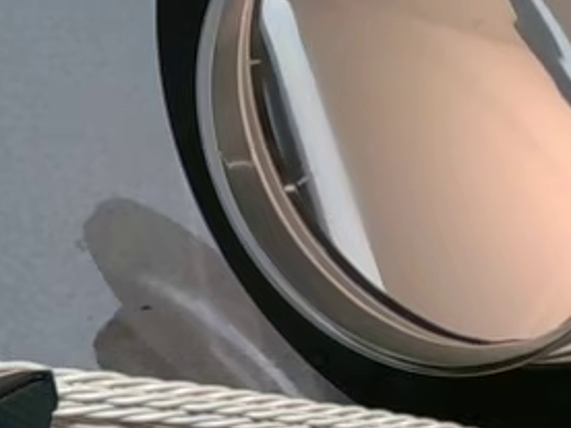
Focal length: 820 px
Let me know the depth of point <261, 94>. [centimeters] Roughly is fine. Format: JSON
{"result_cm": 43}
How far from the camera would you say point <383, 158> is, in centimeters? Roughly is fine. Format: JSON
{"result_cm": 41}
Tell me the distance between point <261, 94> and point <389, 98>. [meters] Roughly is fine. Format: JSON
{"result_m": 0.07}
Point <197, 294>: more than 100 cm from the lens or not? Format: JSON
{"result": false}
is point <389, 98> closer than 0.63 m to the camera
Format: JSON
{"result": true}
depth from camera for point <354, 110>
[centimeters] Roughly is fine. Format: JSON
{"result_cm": 41}
